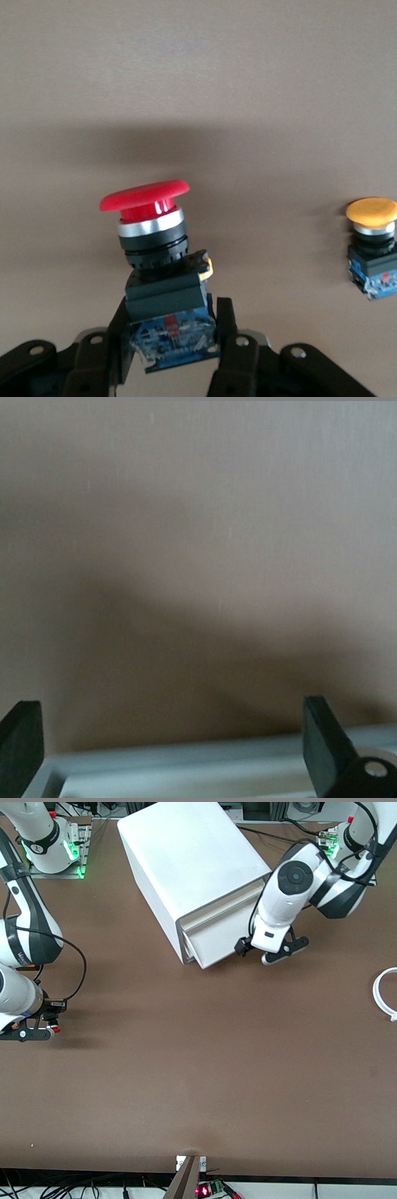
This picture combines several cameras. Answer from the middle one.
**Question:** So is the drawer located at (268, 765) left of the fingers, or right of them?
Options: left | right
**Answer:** right

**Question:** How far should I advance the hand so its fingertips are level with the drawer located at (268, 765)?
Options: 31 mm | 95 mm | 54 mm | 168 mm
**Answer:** 95 mm

